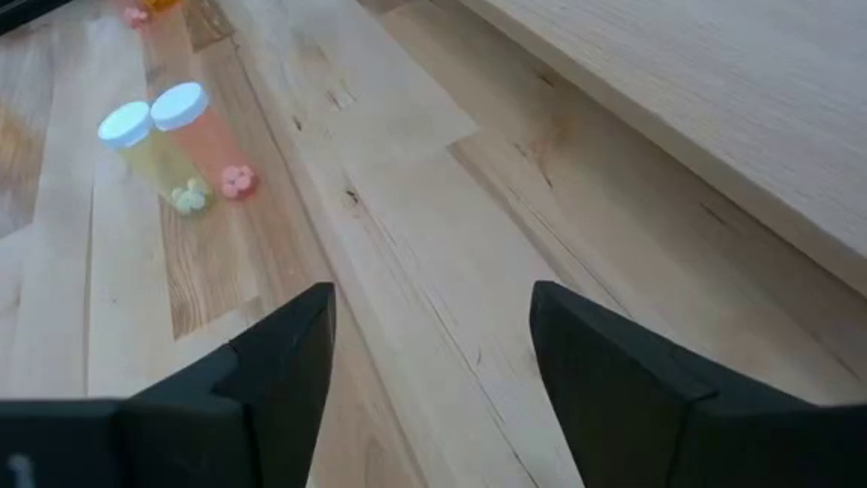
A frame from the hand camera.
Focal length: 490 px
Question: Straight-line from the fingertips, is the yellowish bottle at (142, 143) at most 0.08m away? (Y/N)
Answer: N

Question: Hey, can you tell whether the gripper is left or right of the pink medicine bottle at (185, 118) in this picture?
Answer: Right

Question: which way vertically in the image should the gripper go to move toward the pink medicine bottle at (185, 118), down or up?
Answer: Up

